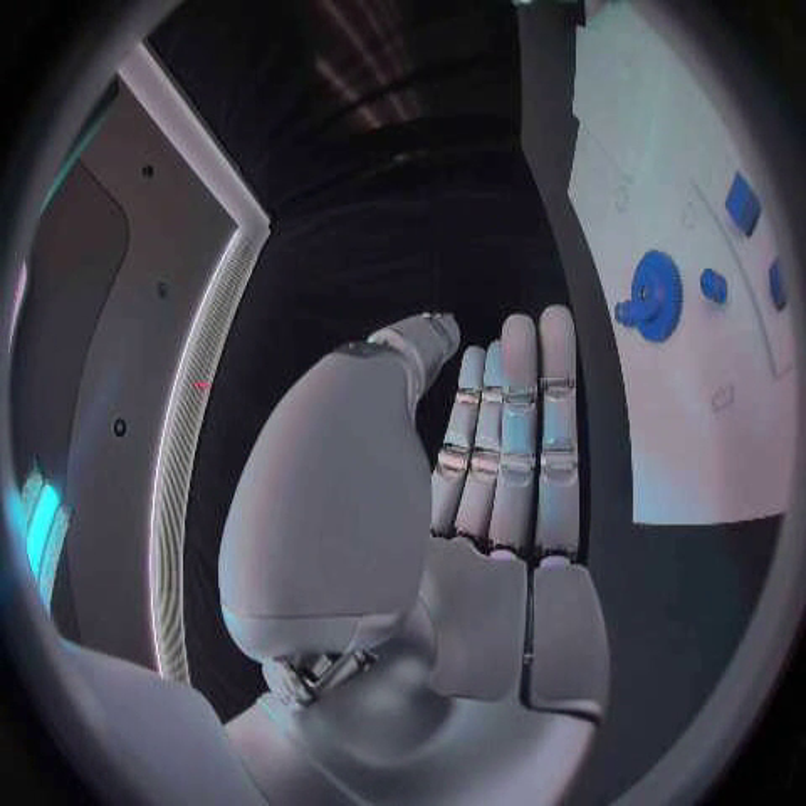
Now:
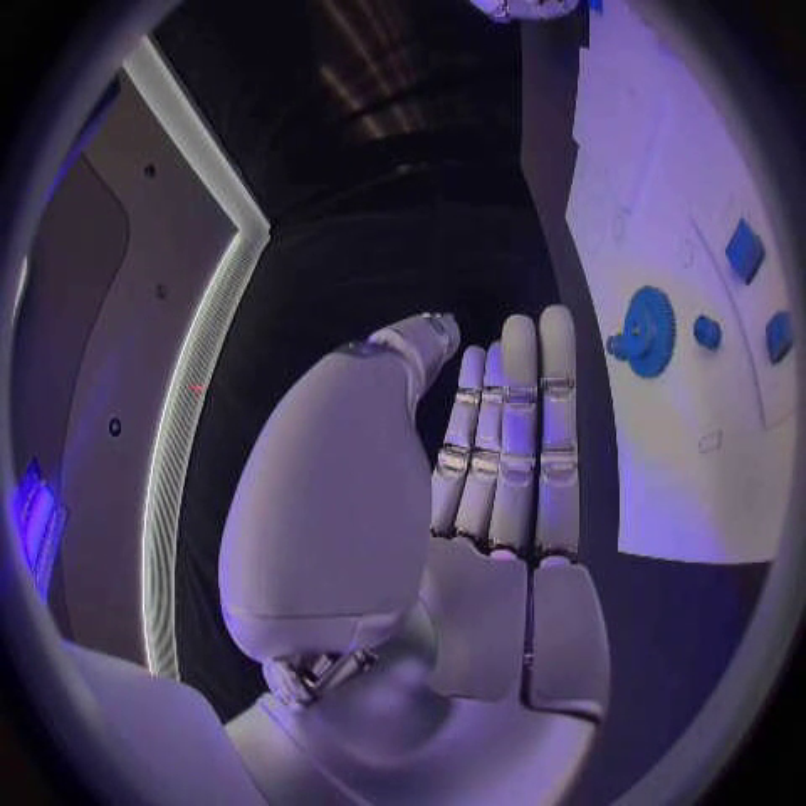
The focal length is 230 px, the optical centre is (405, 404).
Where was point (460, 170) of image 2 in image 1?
[459, 157]
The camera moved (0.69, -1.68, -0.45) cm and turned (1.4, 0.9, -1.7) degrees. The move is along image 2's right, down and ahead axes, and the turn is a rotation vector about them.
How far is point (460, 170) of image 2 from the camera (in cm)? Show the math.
Same point in image 1: (459, 157)
Lens distortion: too large to triangulate
Estimated depth ≈ 85.3 cm
